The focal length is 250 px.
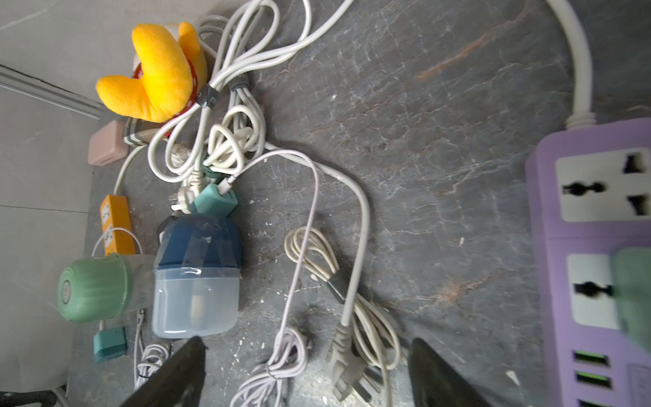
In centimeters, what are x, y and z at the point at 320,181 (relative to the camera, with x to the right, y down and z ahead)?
(-0.6, -2.2, 25.9)

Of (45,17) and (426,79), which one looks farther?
(45,17)

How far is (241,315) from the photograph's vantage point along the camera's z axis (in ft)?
0.969

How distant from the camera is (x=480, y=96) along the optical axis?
0.649 ft

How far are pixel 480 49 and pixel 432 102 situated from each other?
4.6 cm

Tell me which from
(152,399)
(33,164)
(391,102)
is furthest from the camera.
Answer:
(33,164)

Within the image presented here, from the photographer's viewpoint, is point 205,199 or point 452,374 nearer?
point 452,374

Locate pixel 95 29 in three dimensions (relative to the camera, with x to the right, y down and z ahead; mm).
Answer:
(-418, -295, 424)

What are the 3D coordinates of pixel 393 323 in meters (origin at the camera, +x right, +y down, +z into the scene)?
(0.057, 0.094, 0.210)

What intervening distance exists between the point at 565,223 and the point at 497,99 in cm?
9.5

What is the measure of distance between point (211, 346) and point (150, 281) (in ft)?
0.479

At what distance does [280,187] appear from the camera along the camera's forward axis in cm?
28.6

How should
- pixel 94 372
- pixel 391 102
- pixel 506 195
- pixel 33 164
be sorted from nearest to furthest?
pixel 506 195, pixel 391 102, pixel 94 372, pixel 33 164

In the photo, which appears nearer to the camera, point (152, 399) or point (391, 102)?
point (152, 399)

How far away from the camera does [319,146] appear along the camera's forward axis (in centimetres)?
26.5

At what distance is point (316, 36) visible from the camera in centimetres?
27.6

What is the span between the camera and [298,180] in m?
0.275

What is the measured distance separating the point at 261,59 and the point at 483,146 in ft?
0.819

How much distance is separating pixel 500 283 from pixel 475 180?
7.0 cm

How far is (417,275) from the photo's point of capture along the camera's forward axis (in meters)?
0.205

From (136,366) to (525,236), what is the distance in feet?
1.852

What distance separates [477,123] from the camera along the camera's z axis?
0.645ft

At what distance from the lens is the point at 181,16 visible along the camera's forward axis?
1.313ft
